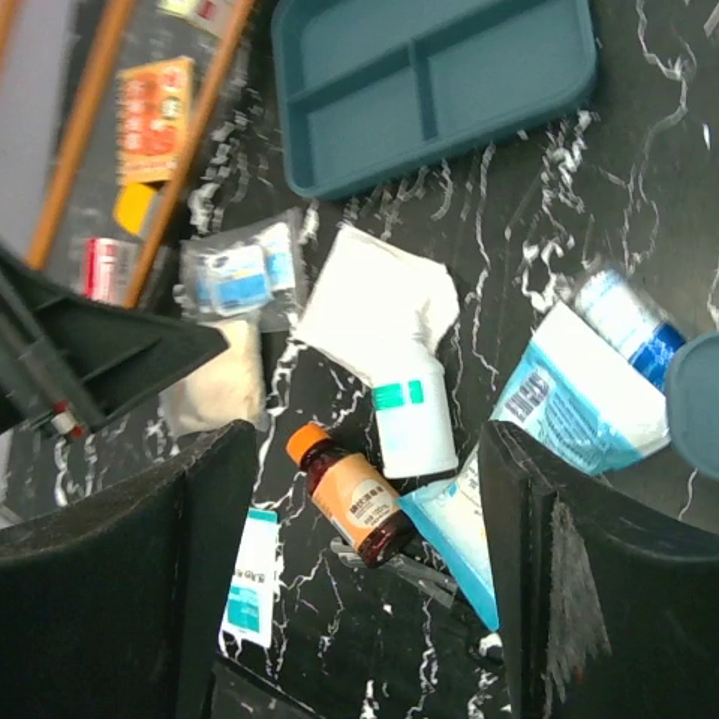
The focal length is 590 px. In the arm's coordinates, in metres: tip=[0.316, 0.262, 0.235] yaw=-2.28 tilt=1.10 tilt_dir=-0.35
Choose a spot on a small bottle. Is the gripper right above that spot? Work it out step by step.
Small bottle: at (348, 490)
Where the gripper would land: (574, 429)
Error right in the image ≈ -0.136 m
Error up in the image ≈ -0.036 m
Image right, in the arm's axes = (cos(yaw), sin(yaw)) = (cos(-2.28), sin(-2.28)) = (-0.651, -0.759)
Image up, in the arm's axes = (-sin(yaw), cos(yaw)) = (0.759, -0.651)
Move = error right * image right + error up * image up = -0.136 * (-0.651, -0.759) + (-0.036) * (0.759, -0.651) = (0.061, 0.127) m
Goal = tip + move = (0.316, 0.262) + (0.061, 0.127) = (0.377, 0.389) m
Length of the move = sqrt(0.061^2 + 0.127^2) = 0.141 m
Lined up (within 0.02 m)? 0.141 >= 0.02, so no
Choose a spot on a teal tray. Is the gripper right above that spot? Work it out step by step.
Teal tray: at (394, 86)
Where the gripper would land: (574, 429)
Error right in the image ≈ -0.118 m
Error up in the image ≈ 0.235 m
Image right, in the arm's axes = (cos(yaw), sin(yaw)) = (cos(-2.28), sin(-2.28)) = (-0.651, -0.759)
Image up, in the arm's axes = (-sin(yaw), cos(yaw)) = (0.759, -0.651)
Move = error right * image right + error up * image up = -0.118 * (-0.651, -0.759) + 0.235 * (0.759, -0.651) = (0.255, -0.063) m
Goal = tip + move = (0.316, 0.262) + (0.255, -0.063) = (0.571, 0.199) m
Length of the move = sqrt(0.255^2 + (-0.063)^2) = 0.263 m
Lined up (within 0.02 m)? 0.263 >= 0.02, so no
